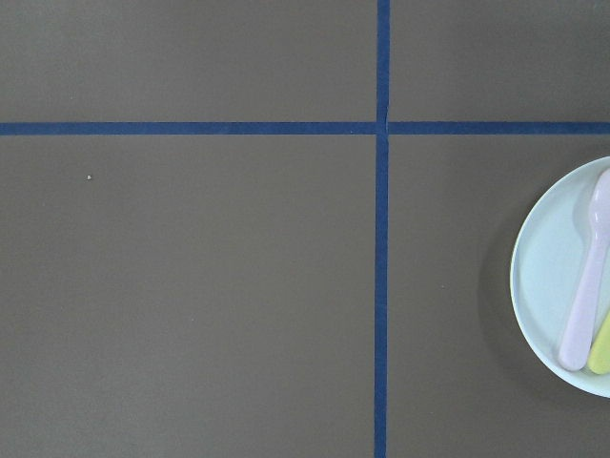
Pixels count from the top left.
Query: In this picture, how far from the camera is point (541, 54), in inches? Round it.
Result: Point (541, 54) sits about 14in away.
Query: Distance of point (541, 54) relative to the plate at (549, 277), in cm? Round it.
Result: It comes to 18cm.
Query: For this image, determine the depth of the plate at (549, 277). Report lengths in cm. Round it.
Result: 35cm from the camera.
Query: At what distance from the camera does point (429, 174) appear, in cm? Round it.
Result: Point (429, 174) sits about 35cm away.
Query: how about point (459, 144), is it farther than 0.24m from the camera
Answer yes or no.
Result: Yes
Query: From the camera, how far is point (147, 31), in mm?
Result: 350mm, roughly.
